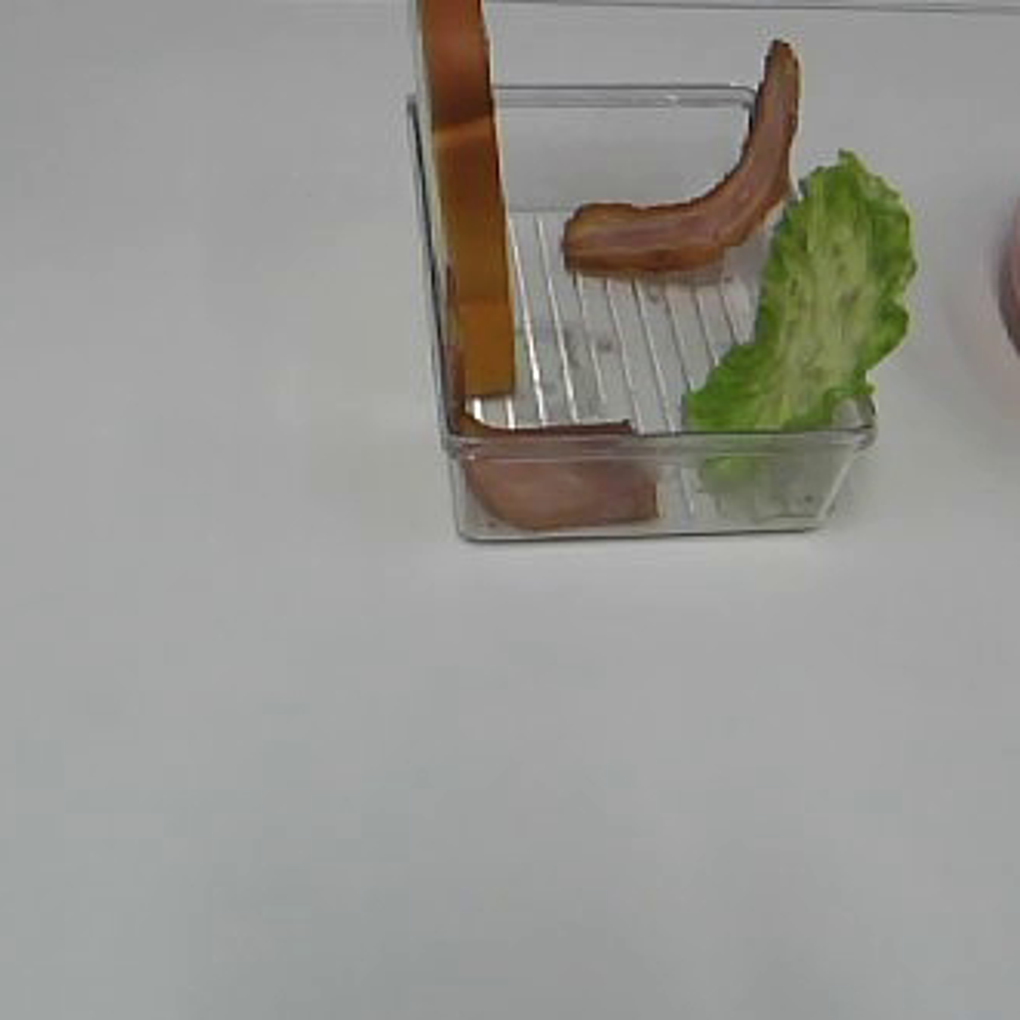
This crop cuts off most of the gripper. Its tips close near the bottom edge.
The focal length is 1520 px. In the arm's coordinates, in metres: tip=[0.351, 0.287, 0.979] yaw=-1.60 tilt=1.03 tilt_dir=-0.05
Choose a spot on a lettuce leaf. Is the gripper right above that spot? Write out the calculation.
Lettuce leaf: at (821, 306)
Spot straight below the gripper: below the picture
Error right in the picture ≈ 0.101 m
Error up in the picture ≈ 0.324 m
Picture right, in the arm's axes = (cos(yaw), sin(yaw)) = (cos(-1.60), sin(-1.60)) = (-0.029, -1.000)
Picture up, in the arm's axes = (-sin(yaw), cos(yaw)) = (1.000, -0.029)
Move = error right * picture right + error up * picture up = 0.101 * (-0.029, -1.000) + 0.324 * (1.000, -0.029) = (0.321, -0.110) m
New position = tip + move = (0.351, 0.287) + (0.321, -0.110) = (0.672, 0.177) m
Distance to move = sqrt(0.321^2 + (-0.110)^2) = 0.339 m
Lined up (within 0.02 m)? 0.339 >= 0.02, so no
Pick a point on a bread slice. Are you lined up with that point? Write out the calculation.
Bread slice: at (460, 180)
Spot straight below the gripper: below the picture
Error right in the picture ≈ -0.017 m
Error up in the picture ≈ 0.326 m
Picture right, in the arm's axes = (cos(yaw), sin(yaw)) = (cos(-1.60), sin(-1.60)) = (-0.029, -1.000)
Picture up, in the arm's axes = (-sin(yaw), cos(yaw)) = (1.000, -0.029)
Move = error right * picture right + error up * picture up = -0.017 * (-0.029, -1.000) + 0.326 * (1.000, -0.029) = (0.326, 0.008) m
New position = tip + move = (0.351, 0.287) + (0.326, 0.008) = (0.677, 0.295) m
Distance to move = sqrt(0.326^2 + 0.008^2) = 0.326 m
Lined up (within 0.02 m)? 0.326 >= 0.02, so no
